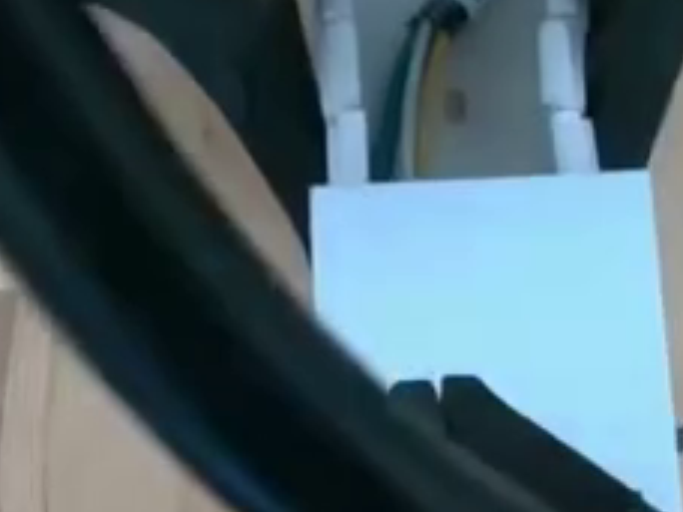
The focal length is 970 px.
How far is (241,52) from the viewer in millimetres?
145

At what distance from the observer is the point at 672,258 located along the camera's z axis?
192mm

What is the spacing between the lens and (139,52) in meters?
0.205

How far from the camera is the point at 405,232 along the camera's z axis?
131 mm

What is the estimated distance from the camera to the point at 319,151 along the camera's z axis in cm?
15.5

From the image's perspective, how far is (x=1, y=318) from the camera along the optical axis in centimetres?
19.3

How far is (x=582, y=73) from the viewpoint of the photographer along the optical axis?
15.0 cm

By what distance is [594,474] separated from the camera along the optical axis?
8.0cm

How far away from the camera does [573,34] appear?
0.493ft
